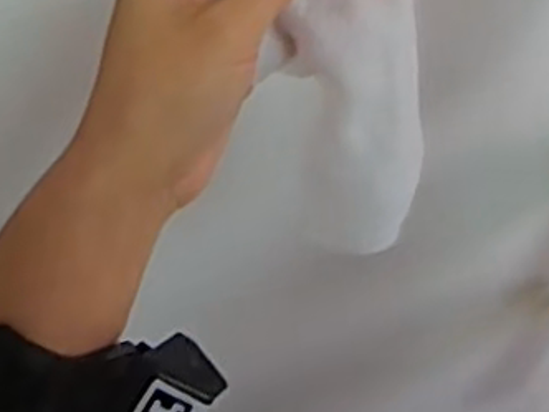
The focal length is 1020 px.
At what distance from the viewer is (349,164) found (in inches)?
15.68

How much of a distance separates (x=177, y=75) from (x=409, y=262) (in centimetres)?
70.5

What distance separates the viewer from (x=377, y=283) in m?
1.037

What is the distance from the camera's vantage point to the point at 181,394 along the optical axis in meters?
0.365

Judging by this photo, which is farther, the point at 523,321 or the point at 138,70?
the point at 523,321

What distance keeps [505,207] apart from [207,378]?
60.7cm

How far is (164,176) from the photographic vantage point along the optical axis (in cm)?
35.0

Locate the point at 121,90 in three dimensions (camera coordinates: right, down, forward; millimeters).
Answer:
(-52, -39, 346)

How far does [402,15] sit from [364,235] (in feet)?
0.342

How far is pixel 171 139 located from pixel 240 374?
2.655 feet

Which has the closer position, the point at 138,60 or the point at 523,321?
the point at 138,60

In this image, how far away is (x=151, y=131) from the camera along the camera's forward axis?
1.110 ft

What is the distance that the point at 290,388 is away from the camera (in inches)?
44.68

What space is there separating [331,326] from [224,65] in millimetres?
767

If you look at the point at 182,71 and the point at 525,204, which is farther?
the point at 525,204

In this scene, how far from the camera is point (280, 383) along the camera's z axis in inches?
44.61

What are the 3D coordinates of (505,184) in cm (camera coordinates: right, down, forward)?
(20.3, -1.9, 91.4)

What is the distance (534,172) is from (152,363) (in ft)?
1.955

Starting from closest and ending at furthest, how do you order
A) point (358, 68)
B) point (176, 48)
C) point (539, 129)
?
1. point (176, 48)
2. point (358, 68)
3. point (539, 129)

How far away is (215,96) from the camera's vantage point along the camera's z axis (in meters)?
0.342

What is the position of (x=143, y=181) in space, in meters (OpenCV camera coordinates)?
(-0.045, -0.008, 0.348)

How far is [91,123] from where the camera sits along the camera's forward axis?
351mm

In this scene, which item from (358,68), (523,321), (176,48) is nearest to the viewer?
(176,48)
